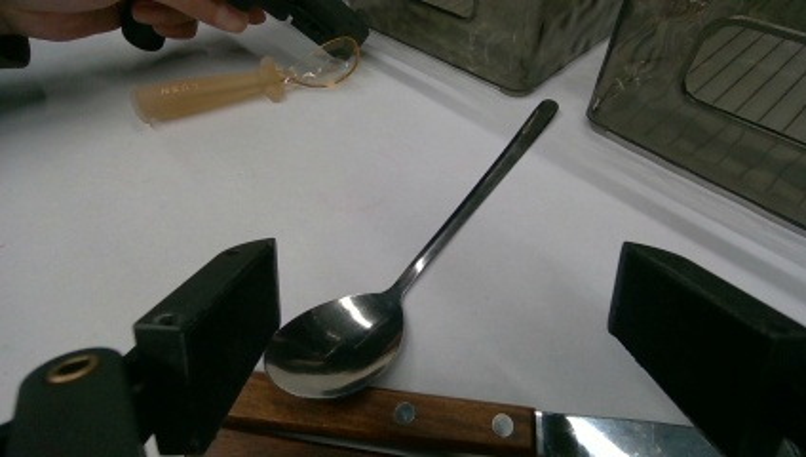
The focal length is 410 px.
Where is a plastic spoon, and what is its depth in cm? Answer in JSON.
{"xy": [170, 99], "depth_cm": 22.9}
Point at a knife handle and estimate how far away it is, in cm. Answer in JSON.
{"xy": [381, 416], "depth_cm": 11.8}
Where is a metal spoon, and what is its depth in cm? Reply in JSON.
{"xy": [331, 349], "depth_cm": 12.0}
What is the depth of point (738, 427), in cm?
6.6
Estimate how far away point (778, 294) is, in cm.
14.2
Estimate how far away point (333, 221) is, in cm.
17.6
